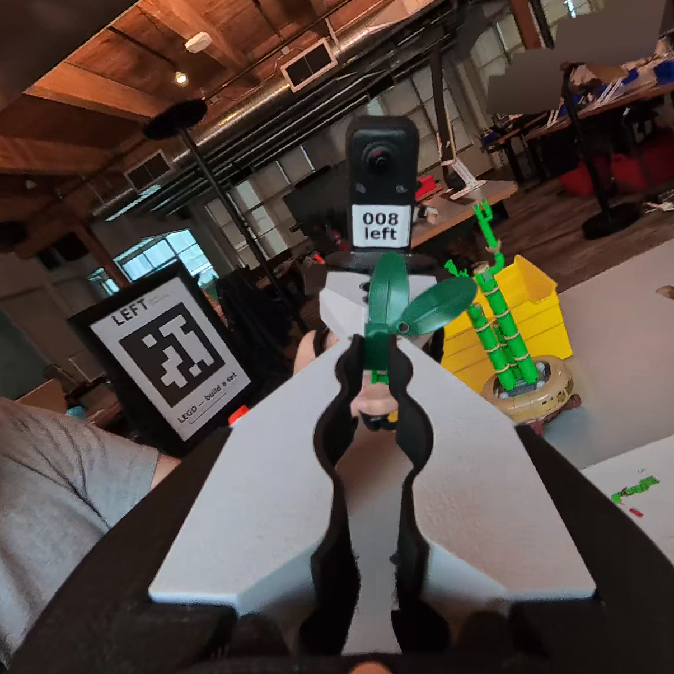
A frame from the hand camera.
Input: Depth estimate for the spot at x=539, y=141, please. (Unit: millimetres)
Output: 4683 mm
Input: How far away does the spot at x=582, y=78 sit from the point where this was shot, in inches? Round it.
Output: 150 in
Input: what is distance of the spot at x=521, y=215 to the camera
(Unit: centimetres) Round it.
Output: 491 cm
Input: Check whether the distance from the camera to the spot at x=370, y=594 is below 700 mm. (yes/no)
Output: yes
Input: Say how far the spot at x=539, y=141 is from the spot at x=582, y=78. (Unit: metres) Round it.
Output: 0.89 m
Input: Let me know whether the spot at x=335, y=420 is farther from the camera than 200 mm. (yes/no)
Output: no
